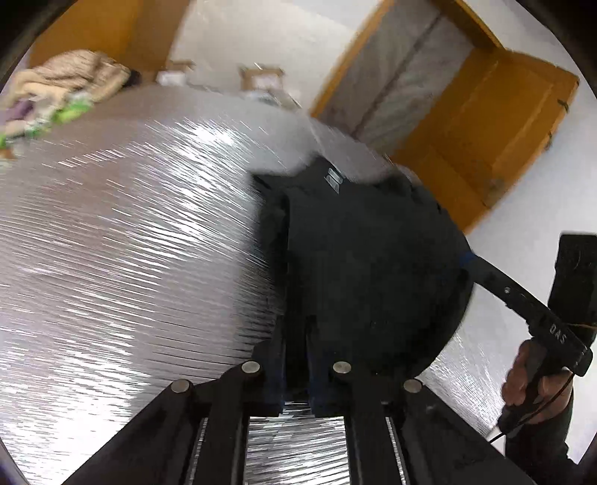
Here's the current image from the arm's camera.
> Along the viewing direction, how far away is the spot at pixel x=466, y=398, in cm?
approx. 19.3 cm
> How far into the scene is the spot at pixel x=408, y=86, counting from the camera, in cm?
approx. 120.4 cm
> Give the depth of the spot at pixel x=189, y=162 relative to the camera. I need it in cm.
approx. 21.9 cm
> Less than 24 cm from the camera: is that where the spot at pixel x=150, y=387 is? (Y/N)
Y
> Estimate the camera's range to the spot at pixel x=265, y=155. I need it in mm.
approx. 286 mm
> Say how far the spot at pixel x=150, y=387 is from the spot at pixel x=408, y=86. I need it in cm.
approx. 199.1 cm
